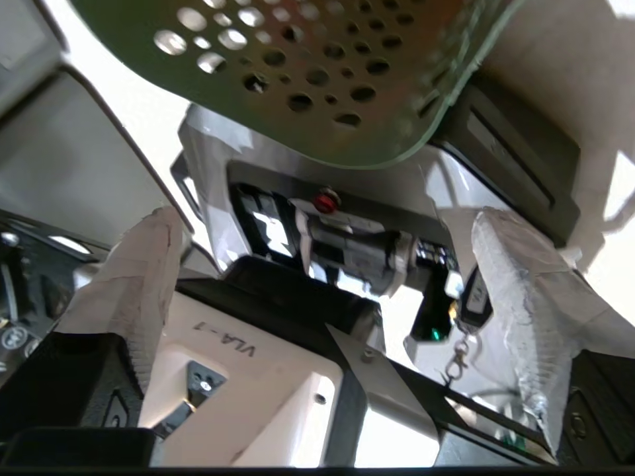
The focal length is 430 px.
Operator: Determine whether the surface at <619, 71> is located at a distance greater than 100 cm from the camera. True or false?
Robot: false
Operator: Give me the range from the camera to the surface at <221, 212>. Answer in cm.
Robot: I'd estimate 61.5 cm.
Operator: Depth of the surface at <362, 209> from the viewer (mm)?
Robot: Maybe 444 mm.
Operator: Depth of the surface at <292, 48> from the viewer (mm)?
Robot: Depth: 329 mm.
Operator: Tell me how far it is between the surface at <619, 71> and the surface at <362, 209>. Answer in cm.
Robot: 31.0 cm
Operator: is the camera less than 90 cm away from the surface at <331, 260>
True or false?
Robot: true
